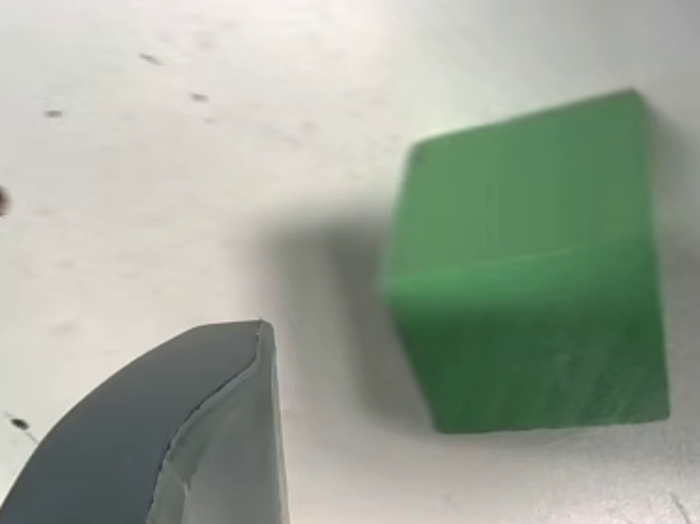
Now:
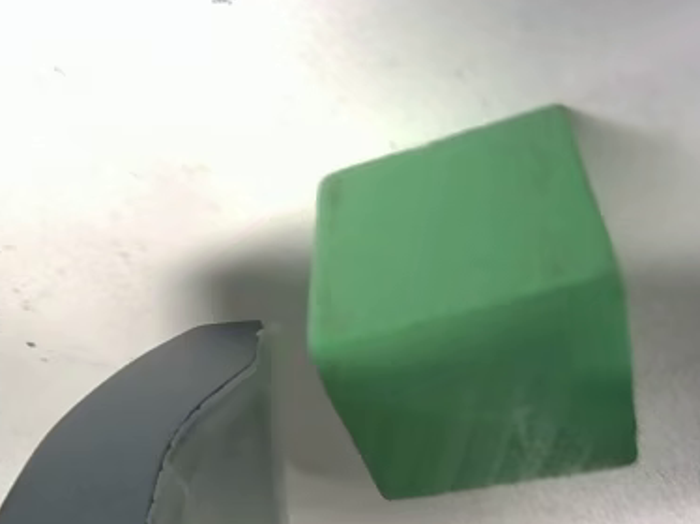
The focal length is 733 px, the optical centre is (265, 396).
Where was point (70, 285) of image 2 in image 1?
[259, 13]
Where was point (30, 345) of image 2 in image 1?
[197, 98]
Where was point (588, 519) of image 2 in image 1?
out of view
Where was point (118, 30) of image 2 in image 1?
out of view
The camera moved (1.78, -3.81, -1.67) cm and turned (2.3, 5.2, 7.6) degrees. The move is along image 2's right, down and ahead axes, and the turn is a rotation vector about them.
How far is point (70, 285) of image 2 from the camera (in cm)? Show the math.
Same point in image 1: (259, 13)
Lens distortion: small
With the camera's turn undone = (259, 13) rotated by (-2.3, -5.2, -7.6) degrees = (145, 55)
Parallax in y = 55 - 285 = -230 px
Pixels from centre = 55 - 396 = -341 px
Depth = (focal length · move down - pixels from centre · move ahead) / parallax = (733 · (-3.81) - (-341) · (-1.67)) / (-230) = (-2792.73 - 569.47) / (-230) = -3362.2 / (-230) = 14.6 cm
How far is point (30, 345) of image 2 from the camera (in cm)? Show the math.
Same point in image 1: (197, 98)
Lens distortion: small
With the camera's turn undone = (197, 98) rotated by (-2.3, -5.2, -7.6) degrees = (94, 143)
Parallax in y = 143 - 345 = -202 px
Pixels from centre = 143 - 396 = -253 px
Depth = (focal length · move down - pixels from centre · move ahead) / parallax = (733 · (-3.81) - (-253) · (-1.67)) / (-202) = (-2792.73 - 422.51) / (-202) = -3215.24 / (-202) = 15.9 cm
